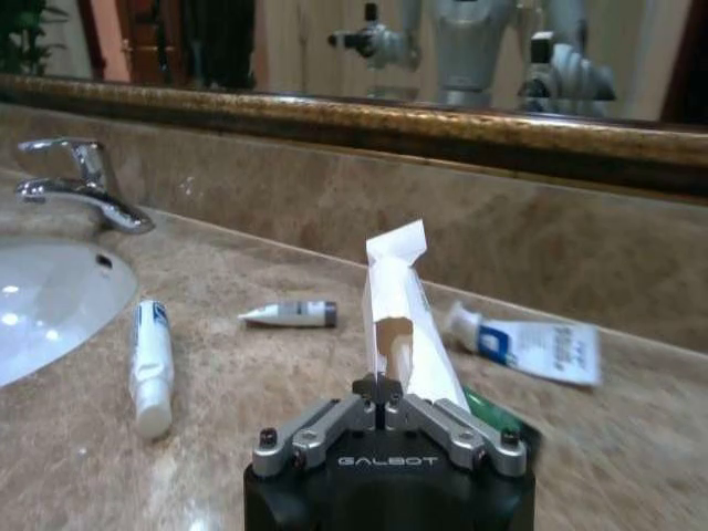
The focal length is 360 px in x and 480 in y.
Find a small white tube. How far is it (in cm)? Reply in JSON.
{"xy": [151, 367], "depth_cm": 32.6}
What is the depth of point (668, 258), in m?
0.382
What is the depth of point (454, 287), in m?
0.496
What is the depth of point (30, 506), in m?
0.272
